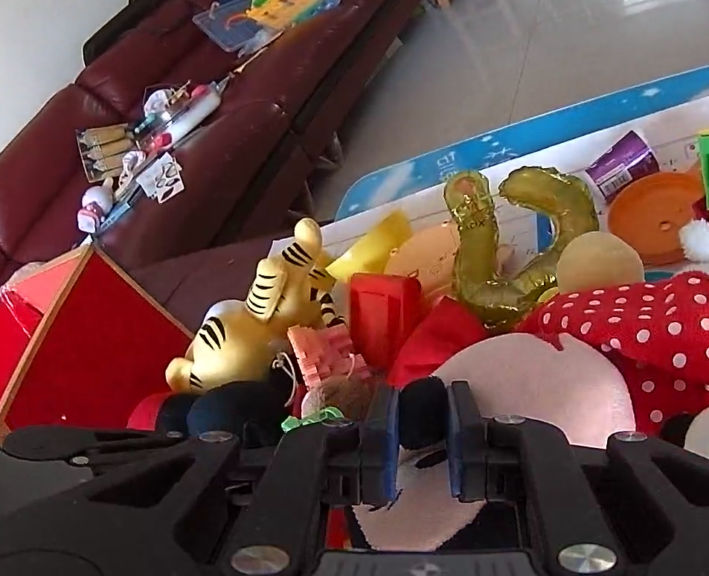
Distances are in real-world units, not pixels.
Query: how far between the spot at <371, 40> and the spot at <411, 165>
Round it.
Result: about 159 cm
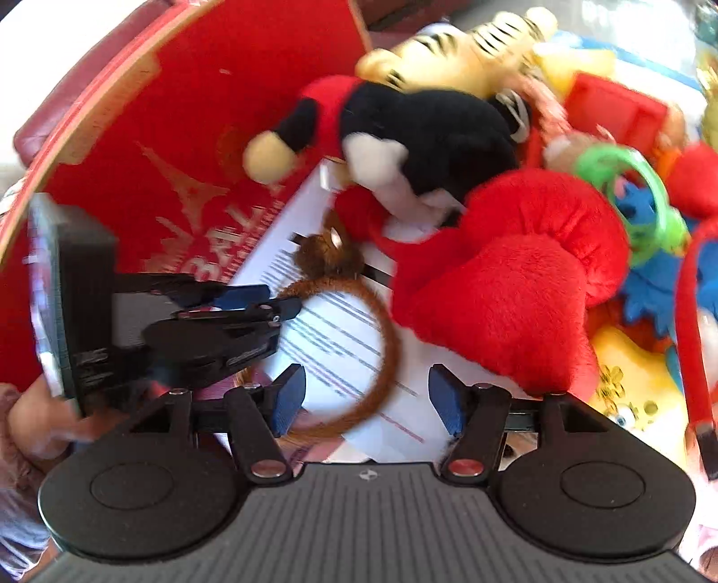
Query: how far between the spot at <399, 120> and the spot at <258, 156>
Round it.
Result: about 10 cm
